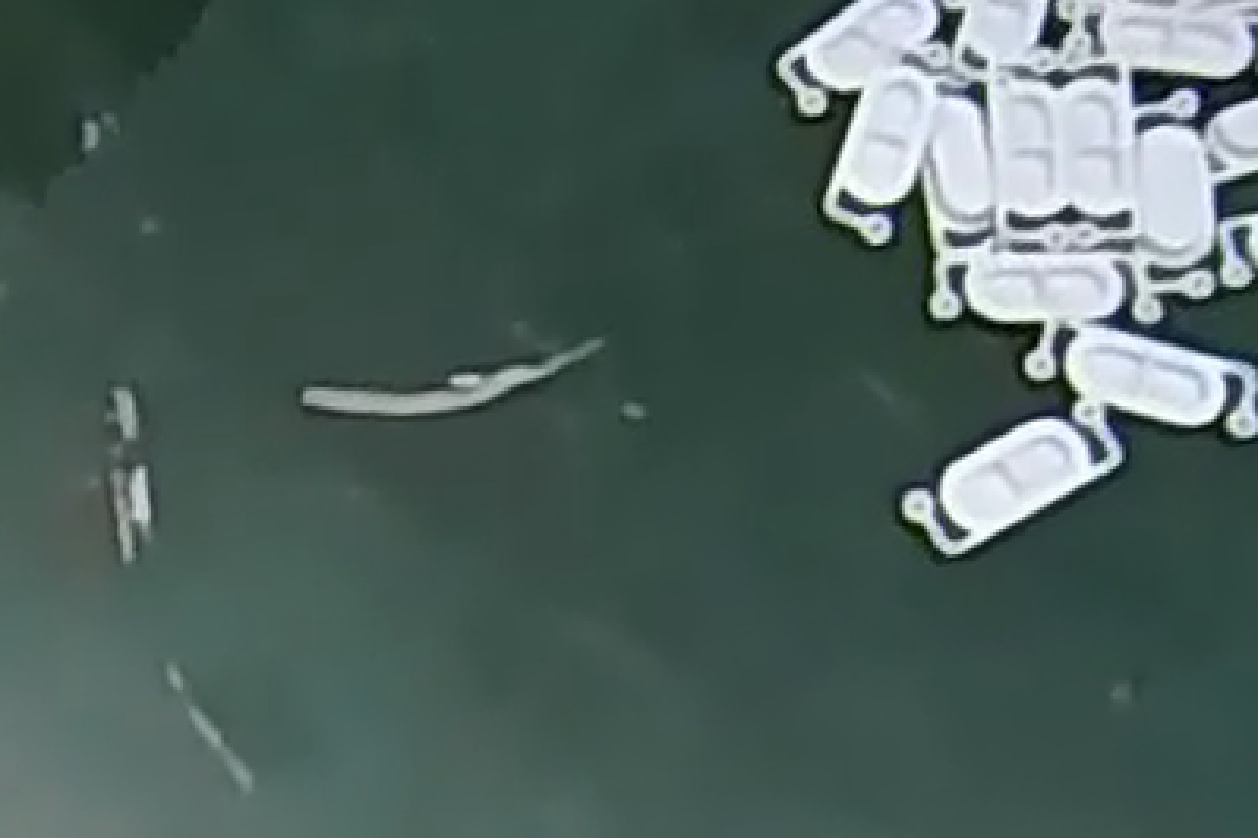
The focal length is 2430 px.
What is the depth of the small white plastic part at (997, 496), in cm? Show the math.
Edge pixels: (915, 533), (1108, 428)
Actual size ≈ 2.3 cm
Apparent size = √((1108 − 915)² + (533 − 428)²) = 220 px
Depth = focal length × actual size ÷ apparent size = 2430 × 2.3 ÷ 220 = 25.4 cm
